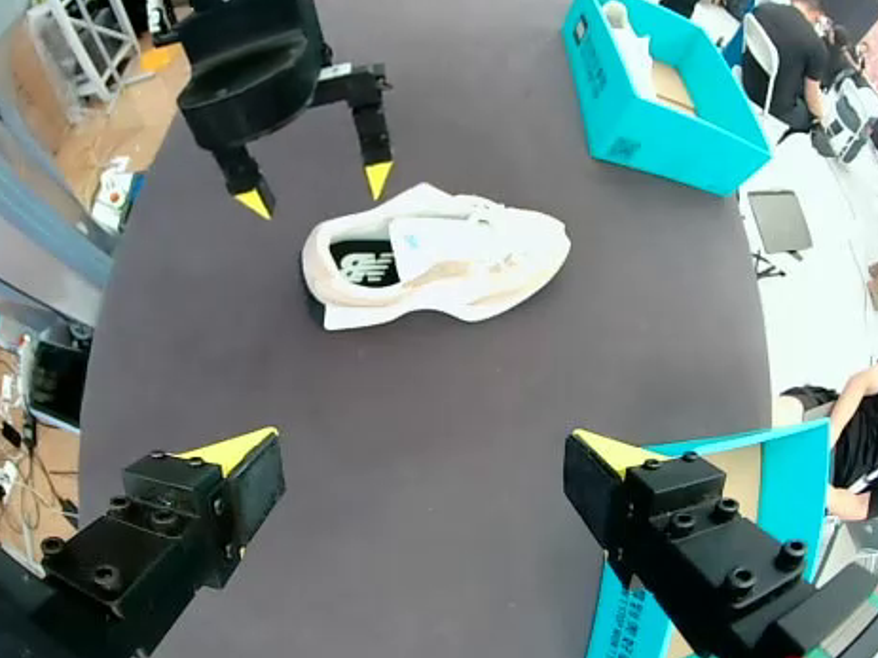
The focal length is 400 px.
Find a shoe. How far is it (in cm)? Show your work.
Position in the image: (446, 258)
Endpoints: (430, 184), (438, 311)
Apparent size = sqrt((438 - 430)^2 + (311 - 184)^2) = 127 px
Real size: about 12.6 cm
Depth = focal length * real size / apparent size = 400 * 12.6 / 127 = 39.7 cm
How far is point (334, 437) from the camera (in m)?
0.380
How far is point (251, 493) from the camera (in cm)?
8.4
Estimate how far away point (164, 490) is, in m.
0.060
